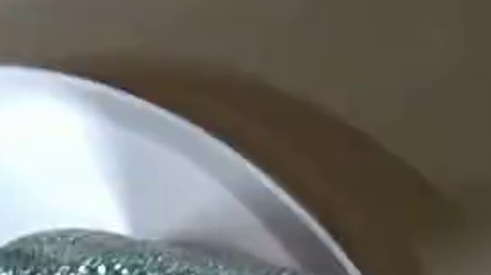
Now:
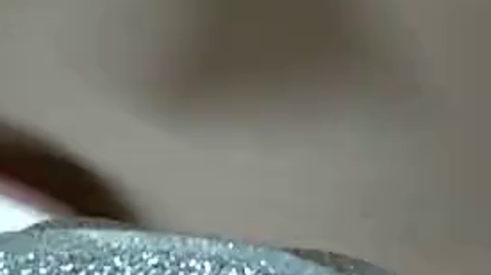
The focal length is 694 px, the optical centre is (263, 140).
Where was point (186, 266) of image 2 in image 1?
moved
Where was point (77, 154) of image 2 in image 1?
[270, 96]
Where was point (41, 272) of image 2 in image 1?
moved
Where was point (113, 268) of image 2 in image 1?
moved
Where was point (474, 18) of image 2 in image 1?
out of view
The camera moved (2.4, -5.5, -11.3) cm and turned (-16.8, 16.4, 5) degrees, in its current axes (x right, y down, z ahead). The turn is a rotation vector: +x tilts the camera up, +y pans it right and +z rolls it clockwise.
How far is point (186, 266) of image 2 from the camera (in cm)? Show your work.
Match in image 1: it moved, so can't triangulate
Depth: about 12.8 cm
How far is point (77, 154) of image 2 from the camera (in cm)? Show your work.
Match in image 1: (270, 96)
Lens distortion: small
With the camera's turn undone = (270, 96) rotated by (16.8, -16.4, -5) degrees = (45, -117)
Shift in y = -117 - 154 = -271 px
Pixels from centre = -117 - 140 = -257 px
Depth = (focal length * move down - pixels from centre * move ahead) / shift = (694 * (-5.5) - (-257) * (-11.3)) / (-271) = (-3817 - 2904.1) / (-271) = -6721.1 / (-271) = 24.8 cm
